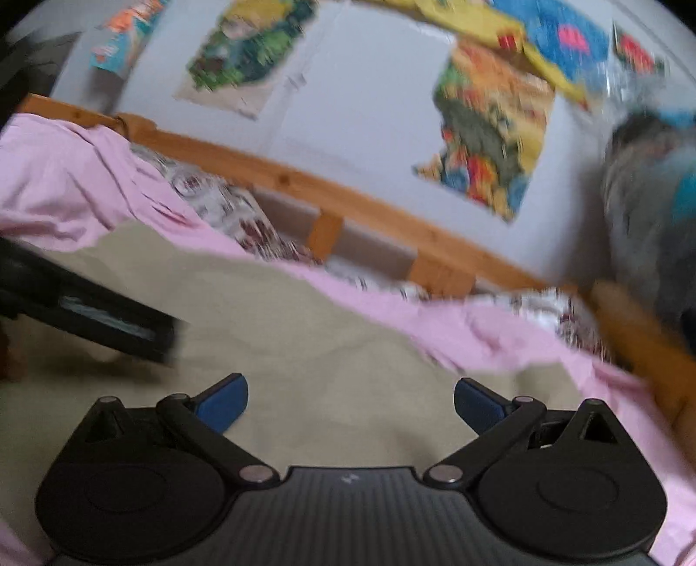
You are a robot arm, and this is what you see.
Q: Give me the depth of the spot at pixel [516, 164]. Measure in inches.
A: Roughly 23.1 inches.
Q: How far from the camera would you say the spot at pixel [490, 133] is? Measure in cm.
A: Roughly 57.6 centimetres.
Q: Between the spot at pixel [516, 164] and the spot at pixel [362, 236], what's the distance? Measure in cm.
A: Roughly 37.8 centimetres.
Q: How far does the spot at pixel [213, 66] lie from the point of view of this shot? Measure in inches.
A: Roughly 22.7 inches.
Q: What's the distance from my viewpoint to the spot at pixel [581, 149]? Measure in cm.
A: Roughly 55.6 centimetres.
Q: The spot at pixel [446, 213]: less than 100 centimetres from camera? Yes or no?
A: Yes.
